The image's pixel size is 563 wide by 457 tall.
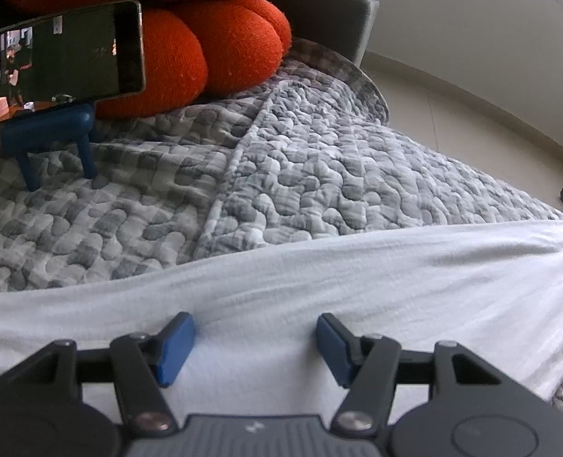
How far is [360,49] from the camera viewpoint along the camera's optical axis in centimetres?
49.0

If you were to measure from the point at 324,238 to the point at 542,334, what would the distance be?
0.575 feet

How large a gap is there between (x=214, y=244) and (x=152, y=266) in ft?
0.132

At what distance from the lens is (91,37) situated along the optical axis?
0.639 ft

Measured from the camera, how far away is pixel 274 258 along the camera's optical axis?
0.188m

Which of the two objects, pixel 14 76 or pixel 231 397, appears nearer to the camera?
pixel 231 397

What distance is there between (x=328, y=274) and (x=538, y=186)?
63.63 inches

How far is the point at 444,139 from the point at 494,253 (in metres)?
1.266

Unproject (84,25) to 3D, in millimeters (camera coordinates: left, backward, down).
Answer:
(140, -189, -151)

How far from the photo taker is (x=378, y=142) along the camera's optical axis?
318 mm

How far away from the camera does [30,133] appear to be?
0.191 m

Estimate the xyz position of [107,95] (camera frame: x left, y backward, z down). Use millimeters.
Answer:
(125, -215, -99)

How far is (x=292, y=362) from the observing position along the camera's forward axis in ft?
0.481

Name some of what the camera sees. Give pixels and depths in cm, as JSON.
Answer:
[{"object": "white garment", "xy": [304, 288], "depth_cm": 17.6}, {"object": "orange cushion", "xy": [189, 8], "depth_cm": 29.8}, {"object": "phone", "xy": [50, 63], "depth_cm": 18.8}, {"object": "quilt", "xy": [304, 173], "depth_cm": 24.6}]

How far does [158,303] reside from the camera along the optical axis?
16.0cm

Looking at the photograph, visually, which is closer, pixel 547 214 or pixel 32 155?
pixel 32 155

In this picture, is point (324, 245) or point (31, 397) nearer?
point (31, 397)

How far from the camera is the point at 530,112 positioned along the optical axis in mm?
1630
